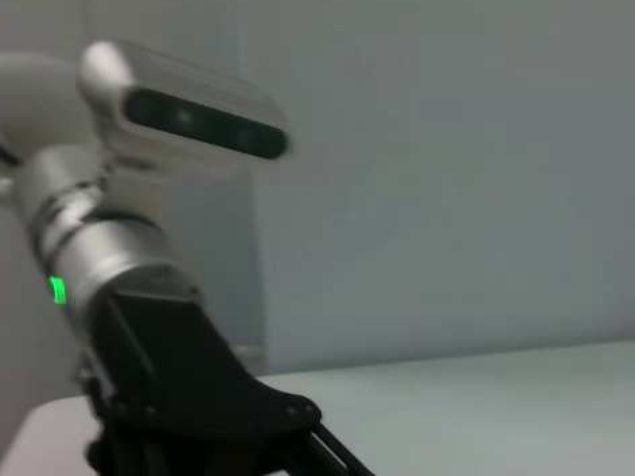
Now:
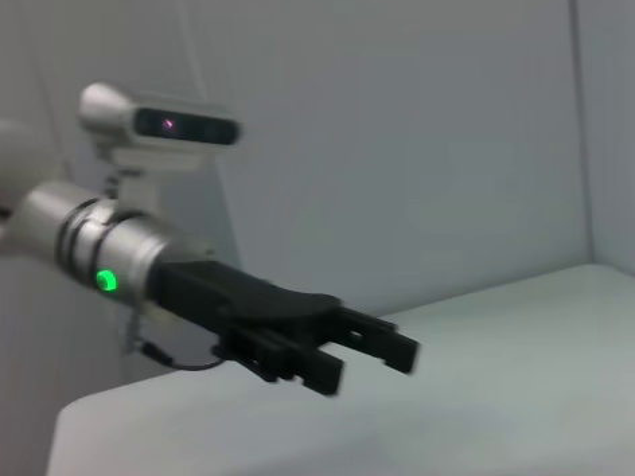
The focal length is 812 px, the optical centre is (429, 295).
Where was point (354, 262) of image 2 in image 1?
[386, 300]
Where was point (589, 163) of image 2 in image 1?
out of view
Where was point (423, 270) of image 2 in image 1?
[460, 320]
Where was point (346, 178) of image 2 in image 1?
[391, 207]
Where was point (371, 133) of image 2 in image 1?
[425, 163]
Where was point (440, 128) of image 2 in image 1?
[501, 168]
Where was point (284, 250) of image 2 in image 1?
[312, 276]
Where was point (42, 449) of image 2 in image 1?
hidden
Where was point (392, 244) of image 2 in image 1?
[430, 285]
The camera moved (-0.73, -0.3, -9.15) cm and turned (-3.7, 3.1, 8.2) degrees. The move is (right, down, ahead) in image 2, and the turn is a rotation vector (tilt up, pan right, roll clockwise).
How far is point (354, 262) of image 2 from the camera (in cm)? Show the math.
Same point in image 1: (386, 300)
Lens distortion: small
Without the rotation = (386, 300) rotated by (3.7, -3.1, -8.2) degrees = (339, 257)
Shift in x = 339 - 354 = -15 px
Pixels from centre = 339 - 429 = -90 px
Depth = (focal length * move right - pixels from centre * move ahead) / shift = (812 * (-0.73) - (-90) * (-9.15)) / (-15) = (-592.76 - 823.5) / (-15) = -1416.26 / (-15) = 94.4 cm
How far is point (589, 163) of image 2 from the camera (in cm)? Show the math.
Same point in image 1: out of view, so can't triangulate
Depth: about 100.0 cm
